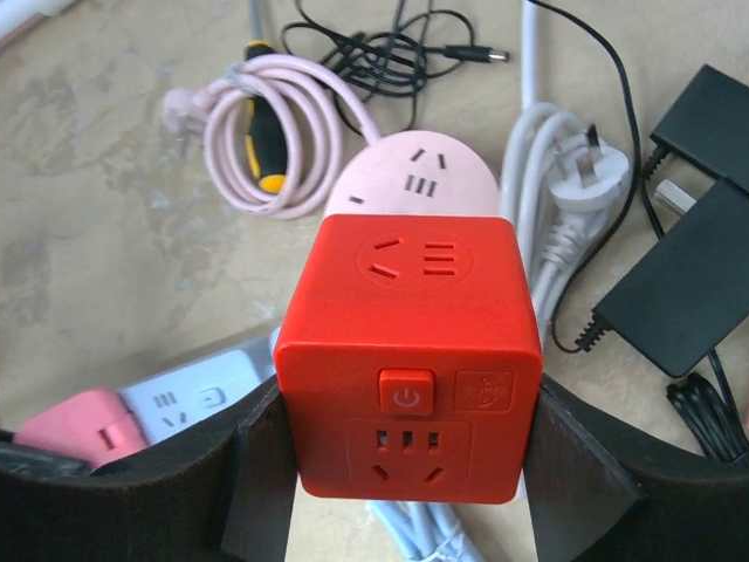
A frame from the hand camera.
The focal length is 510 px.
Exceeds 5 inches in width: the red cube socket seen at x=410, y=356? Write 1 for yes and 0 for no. 0
